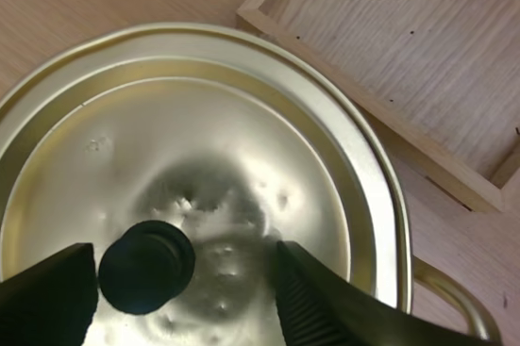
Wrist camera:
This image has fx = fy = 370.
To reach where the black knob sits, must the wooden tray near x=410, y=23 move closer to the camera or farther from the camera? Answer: closer
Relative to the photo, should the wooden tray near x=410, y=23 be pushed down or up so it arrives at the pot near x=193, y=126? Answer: down
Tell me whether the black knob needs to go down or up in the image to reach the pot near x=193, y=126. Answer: up
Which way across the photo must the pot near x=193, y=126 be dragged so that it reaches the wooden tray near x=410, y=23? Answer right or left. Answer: right
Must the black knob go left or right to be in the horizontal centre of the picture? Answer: right
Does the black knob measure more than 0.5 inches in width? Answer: yes
